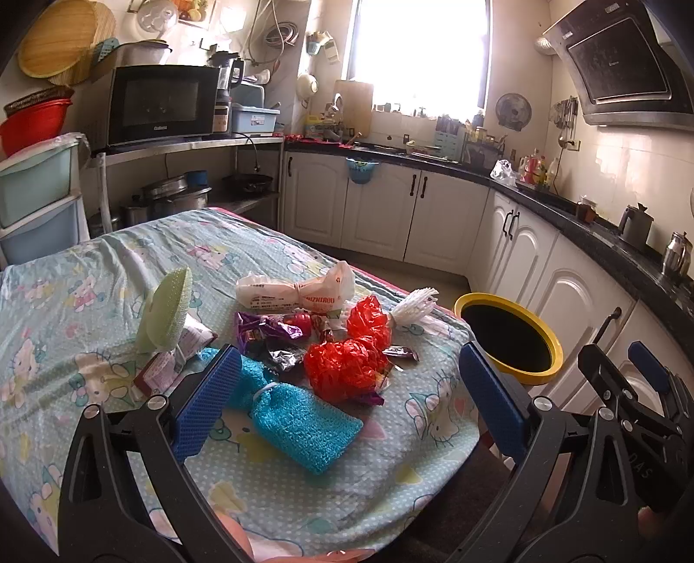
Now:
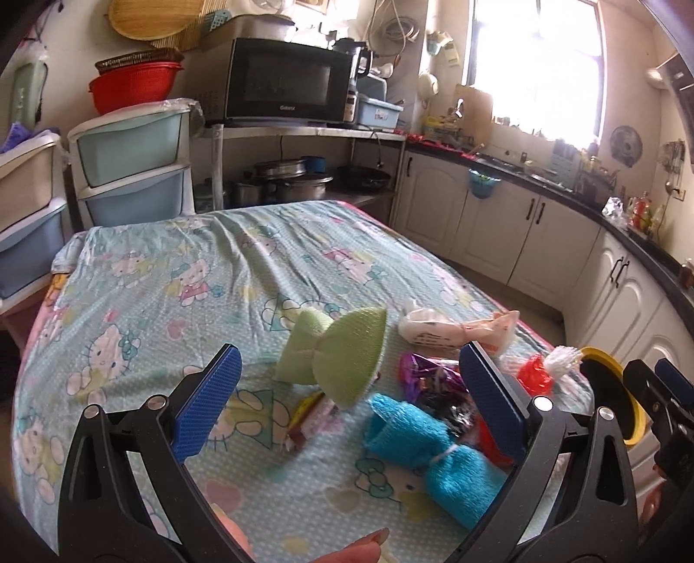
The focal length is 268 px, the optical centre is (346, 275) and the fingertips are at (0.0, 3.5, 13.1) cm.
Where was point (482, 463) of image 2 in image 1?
[307, 399]
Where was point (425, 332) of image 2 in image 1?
[258, 295]
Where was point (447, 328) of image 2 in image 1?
[278, 288]
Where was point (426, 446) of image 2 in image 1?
[244, 384]
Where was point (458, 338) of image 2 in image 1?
[292, 296]
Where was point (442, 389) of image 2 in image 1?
[262, 336]
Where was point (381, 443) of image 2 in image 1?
[209, 387]
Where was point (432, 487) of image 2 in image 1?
[256, 423]
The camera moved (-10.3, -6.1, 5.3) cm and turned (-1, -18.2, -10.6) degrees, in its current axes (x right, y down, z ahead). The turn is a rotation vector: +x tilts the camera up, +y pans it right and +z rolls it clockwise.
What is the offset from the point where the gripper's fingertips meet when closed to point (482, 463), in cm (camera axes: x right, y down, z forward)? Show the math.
In image 1: (307, 399)
Lens distortion: too large to triangulate
Depth by eye ~ 16.8 cm
Right of the camera ~ 11.9 cm
Down from the camera ~ 16.4 cm
From the fingertips = (right, down, depth) - fingertips = (11.9, 16.4, 16.8) - (0.0, 3.5, 13.1) = (11.9, 12.9, 3.7) cm
If I closed now, would that point be between the fingertips? no
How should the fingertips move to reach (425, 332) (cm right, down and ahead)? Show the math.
In image 1: (258, 295)
Lens distortion: too large to triangulate
Depth by eye ~ 30.7 cm
Right of the camera ~ 9.5 cm
Down from the camera ~ 6.9 cm
From the fingertips = (right, down, depth) - fingertips = (9.5, 6.9, 30.7) - (0.0, 3.5, 13.1) = (9.5, 3.4, 17.6) cm
If I closed now, would that point be between the fingertips? no
